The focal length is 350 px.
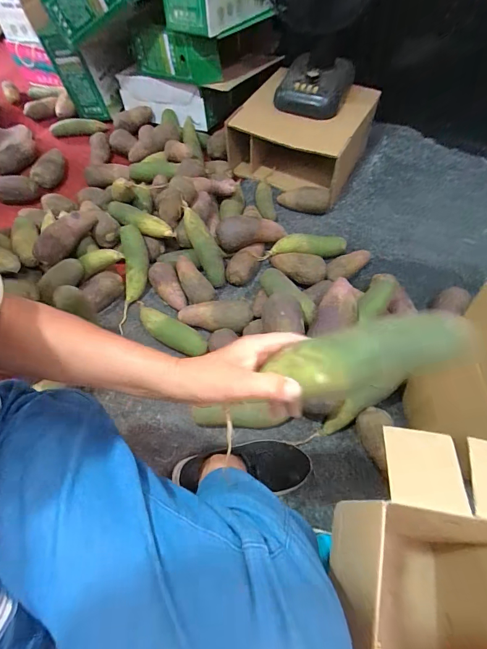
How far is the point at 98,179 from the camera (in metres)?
1.057

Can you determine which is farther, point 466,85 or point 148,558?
point 466,85

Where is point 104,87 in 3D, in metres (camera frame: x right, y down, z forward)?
(-0.463, -0.788, 1.154)

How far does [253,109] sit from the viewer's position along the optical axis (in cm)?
103.4

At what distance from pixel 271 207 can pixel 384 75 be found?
46.6cm

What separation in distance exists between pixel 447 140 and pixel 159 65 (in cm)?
93.6

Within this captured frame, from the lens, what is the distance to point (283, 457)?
0.627 m

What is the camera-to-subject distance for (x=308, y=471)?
0.640 meters

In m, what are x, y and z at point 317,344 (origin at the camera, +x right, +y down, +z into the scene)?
(0.064, 0.017, 0.301)

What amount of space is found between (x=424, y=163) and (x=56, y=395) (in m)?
1.172

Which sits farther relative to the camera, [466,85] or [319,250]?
[466,85]

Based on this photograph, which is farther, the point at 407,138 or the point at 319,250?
the point at 407,138

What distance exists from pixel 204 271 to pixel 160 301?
0.135 meters

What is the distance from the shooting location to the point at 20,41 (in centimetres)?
124.3

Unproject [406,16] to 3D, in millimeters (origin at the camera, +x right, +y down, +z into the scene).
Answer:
(397, -750, 845)

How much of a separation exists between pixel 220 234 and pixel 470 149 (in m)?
0.803

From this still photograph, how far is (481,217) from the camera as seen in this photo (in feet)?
3.186

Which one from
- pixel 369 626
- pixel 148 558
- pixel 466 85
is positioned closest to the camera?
pixel 148 558

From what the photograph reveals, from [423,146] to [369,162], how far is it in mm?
160

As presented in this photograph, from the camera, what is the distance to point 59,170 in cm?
105.9

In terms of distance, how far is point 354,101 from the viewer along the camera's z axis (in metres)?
0.994

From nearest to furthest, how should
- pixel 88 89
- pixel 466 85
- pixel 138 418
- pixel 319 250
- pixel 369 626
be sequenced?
pixel 369 626 → pixel 138 418 → pixel 319 250 → pixel 466 85 → pixel 88 89

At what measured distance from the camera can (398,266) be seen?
0.917 m
